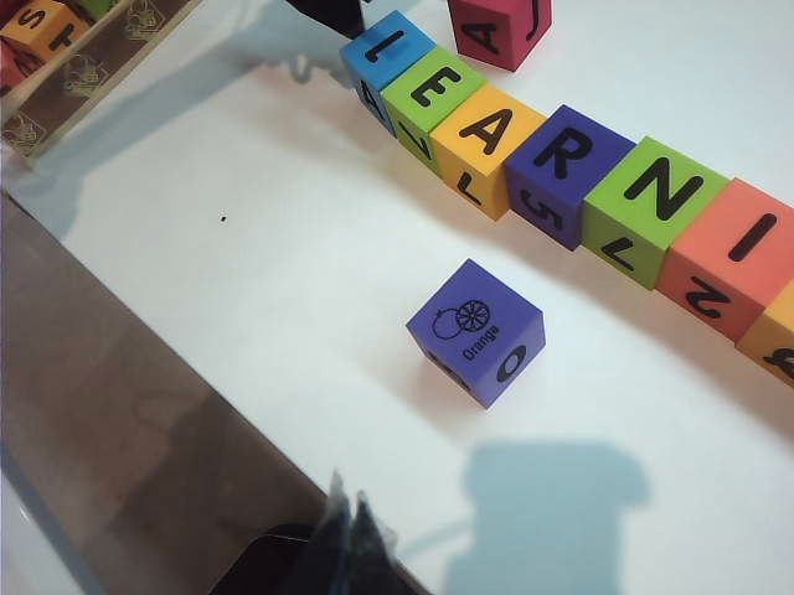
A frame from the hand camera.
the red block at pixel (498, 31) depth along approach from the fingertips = 36.5 centimetres
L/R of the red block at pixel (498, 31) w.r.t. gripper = right
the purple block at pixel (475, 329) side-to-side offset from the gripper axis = 4.2 centimetres right
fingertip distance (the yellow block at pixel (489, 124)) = 28.9 centimetres
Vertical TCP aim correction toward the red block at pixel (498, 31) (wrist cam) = up
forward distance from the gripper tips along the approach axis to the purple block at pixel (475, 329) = 17.9 centimetres
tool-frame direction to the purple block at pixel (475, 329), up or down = down
